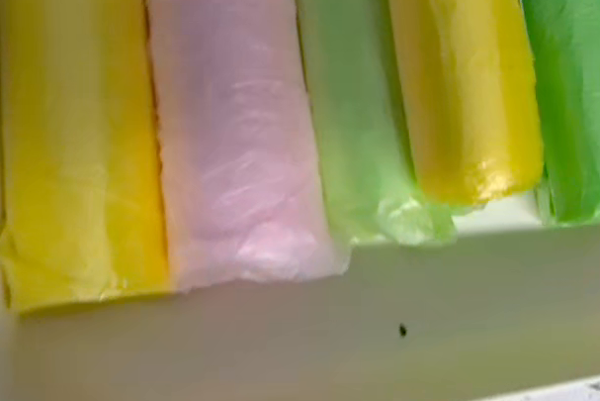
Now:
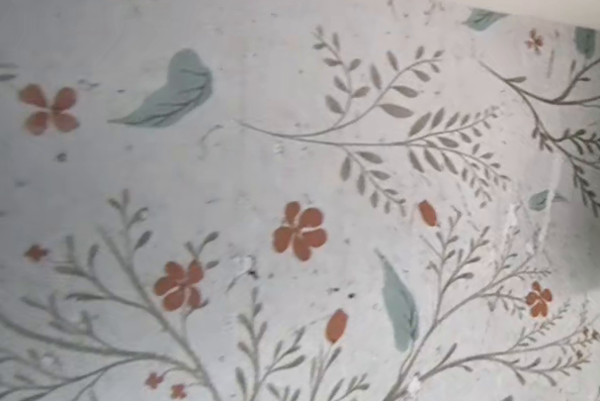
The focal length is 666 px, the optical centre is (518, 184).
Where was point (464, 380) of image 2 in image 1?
out of view
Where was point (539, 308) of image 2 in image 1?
out of view
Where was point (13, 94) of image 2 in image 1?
out of view
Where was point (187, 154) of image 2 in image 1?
out of view
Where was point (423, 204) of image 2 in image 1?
out of view
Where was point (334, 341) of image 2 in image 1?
out of view
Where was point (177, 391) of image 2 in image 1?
out of view
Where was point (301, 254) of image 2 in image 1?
out of view
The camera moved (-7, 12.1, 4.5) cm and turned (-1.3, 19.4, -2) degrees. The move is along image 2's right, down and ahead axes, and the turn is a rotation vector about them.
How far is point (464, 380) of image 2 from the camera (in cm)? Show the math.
Same point in image 1: out of view, so can't triangulate
Estimated depth: about 23.3 cm
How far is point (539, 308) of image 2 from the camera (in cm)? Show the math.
Same point in image 1: out of view, so can't triangulate
Estimated depth: about 26.4 cm
